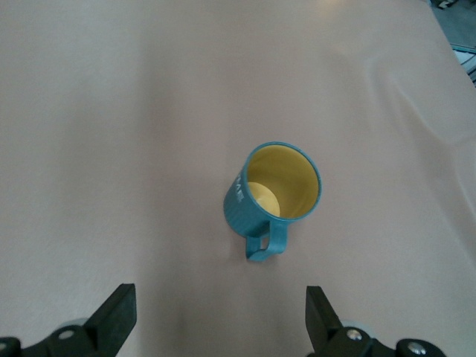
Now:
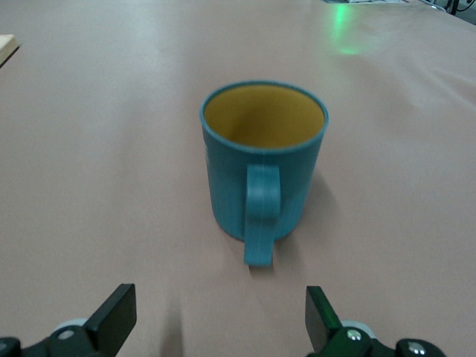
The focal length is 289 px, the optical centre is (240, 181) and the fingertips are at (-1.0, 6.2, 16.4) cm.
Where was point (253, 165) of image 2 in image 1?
[274, 222]
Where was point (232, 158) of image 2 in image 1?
[261, 215]
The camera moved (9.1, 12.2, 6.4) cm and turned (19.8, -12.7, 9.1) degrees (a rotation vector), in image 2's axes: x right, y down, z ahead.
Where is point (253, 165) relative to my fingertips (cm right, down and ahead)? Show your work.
Same point in image 1: (274, 222)
Lens distortion: small
Corrected for the turn = (274, 222) rotated by (-19.8, 12.7, -9.1) degrees = (367, 327)
Shift in y = 327 − 165 = 162 px
Pixels from centre = 327 − 181 = 146 px
Depth = (focal length × move down − pixels from centre × move ahead) / shift = (289 × 12.2 − 146 × 6.4) / 162 = (3525.8 − 934.4) / 162 = 2591.4 / 162 = 16.0 cm
Right of the camera = (x − centre x) × depth / focal length = (253 − 240) × 16.0 / 289 = 0.7 cm
Down from the camera = (y − centre y) × depth / focal length = (165 − 181) × 16.0 / 289 = -0.9 cm
From the fingertips = (right, down, depth) − fingertips = (0.7, -0.9, 16.0) − (-1.0, 6.2, 16.4) = (1.7, -7.1, -0.4) cm
Between the fingers? no
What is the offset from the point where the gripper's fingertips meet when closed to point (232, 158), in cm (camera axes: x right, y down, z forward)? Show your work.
Same point in image 1: (261, 215)
Lens distortion: small
Corrected for the turn = (261, 215) rotated by (-19.8, 12.7, -9.1) degrees = (349, 319)
Shift in y = 319 − 158 = 161 px
Pixels from centre = 319 − 181 = 138 px
Depth = (focal length × move down − pixels from centre × move ahead) / shift = (289 × 12.2 − 138 × 6.4) / 161 = (3525.8 − 883.2) / 161 = 2642.6 / 161 = 16.4 cm
Right of the camera = (x − centre x) × depth / focal length = (232 − 240) × 16.4 / 289 = -0.5 cm
Down from the camera = (y − centre y) × depth / focal length = (158 − 181) × 16.4 / 289 = -1.3 cm
From the fingertips = (right, down, depth) − fingertips = (-0.5, -1.3, 16.4) − (-1.0, 6.2, 16.4) = (0.5, -7.5, 0.0) cm
Between the fingers? no
